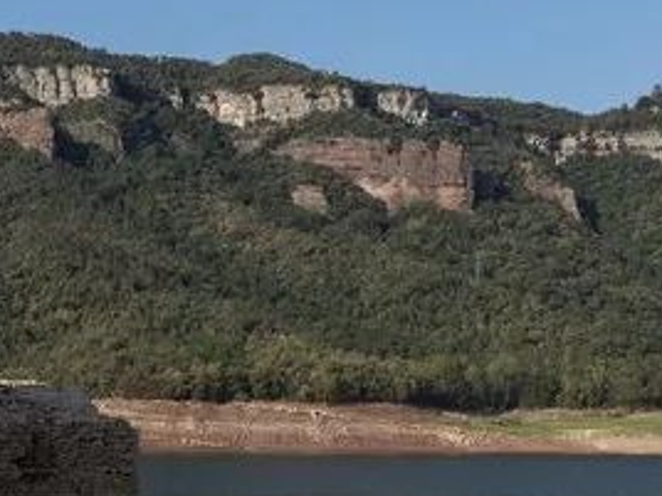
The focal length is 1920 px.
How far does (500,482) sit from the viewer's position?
77551 millimetres

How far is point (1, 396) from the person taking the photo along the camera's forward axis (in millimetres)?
28101

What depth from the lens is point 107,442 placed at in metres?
28.1

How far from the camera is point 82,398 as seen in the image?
28670mm

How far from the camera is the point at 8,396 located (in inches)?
1108

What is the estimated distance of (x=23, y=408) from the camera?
27923mm

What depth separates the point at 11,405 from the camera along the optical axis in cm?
2786
